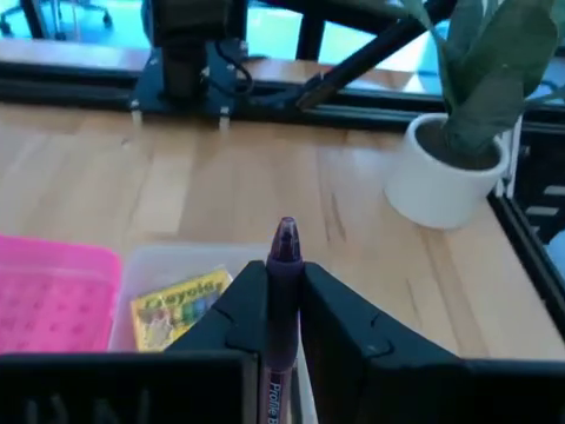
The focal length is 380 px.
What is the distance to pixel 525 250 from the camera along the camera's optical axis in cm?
39.1

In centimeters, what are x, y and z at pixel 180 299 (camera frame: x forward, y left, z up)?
(26.9, 7.4, -6.3)

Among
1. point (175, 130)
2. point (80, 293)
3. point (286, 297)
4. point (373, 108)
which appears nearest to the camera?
point (286, 297)

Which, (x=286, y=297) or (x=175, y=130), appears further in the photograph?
(x=175, y=130)

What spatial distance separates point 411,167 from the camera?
14.68 inches

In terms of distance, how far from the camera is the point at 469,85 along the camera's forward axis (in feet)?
1.00

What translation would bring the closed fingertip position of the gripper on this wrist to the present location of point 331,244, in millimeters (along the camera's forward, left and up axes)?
(255, -44, -10)

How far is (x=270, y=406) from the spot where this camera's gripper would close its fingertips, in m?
0.04

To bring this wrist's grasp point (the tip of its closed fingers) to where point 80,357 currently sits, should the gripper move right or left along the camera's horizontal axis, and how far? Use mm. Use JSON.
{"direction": "left", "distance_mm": 20}

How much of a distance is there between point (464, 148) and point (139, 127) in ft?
1.16

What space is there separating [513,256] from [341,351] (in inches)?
14.96

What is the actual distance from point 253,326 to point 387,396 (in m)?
0.03

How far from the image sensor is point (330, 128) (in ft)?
1.63

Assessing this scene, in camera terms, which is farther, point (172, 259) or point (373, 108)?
point (373, 108)

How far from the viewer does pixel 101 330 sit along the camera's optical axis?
274 mm

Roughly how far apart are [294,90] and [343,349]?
1.525ft

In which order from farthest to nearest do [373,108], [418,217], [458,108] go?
1. [373,108]
2. [418,217]
3. [458,108]

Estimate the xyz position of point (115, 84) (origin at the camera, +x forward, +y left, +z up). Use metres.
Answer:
(0.486, 0.220, 0.169)

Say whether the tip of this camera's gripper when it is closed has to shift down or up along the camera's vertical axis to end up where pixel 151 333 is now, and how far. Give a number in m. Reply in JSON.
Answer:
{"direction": "down", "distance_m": 0.062}

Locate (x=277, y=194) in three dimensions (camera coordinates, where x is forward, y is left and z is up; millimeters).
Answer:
(401, 6, 18)

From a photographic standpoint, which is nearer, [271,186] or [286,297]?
[286,297]

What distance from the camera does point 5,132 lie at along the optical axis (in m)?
0.41

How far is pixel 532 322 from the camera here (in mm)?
337

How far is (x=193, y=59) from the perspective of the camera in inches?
16.97

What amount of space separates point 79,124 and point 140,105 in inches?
3.12

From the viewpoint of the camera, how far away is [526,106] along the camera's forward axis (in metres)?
0.30

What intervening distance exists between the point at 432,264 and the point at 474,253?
50 millimetres
